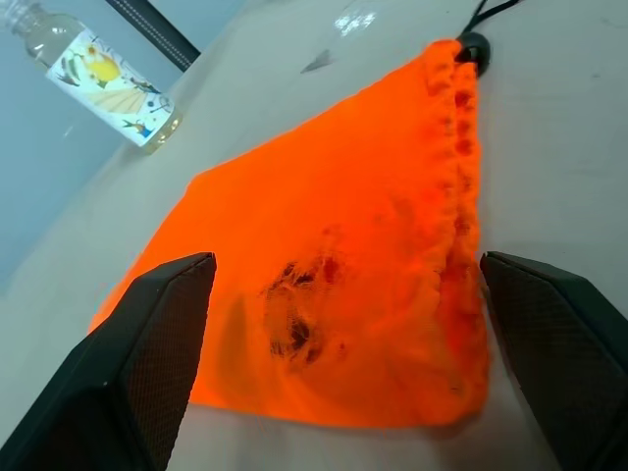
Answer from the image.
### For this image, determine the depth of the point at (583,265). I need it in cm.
Somewhere near 9.1 centimeters.

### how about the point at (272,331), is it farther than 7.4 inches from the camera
no

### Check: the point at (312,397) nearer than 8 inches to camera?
yes

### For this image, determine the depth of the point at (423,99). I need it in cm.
About 14.2 centimeters from the camera.

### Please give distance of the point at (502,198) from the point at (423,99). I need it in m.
Looks like 0.051 meters.

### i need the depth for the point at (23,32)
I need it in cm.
36.2 centimeters.

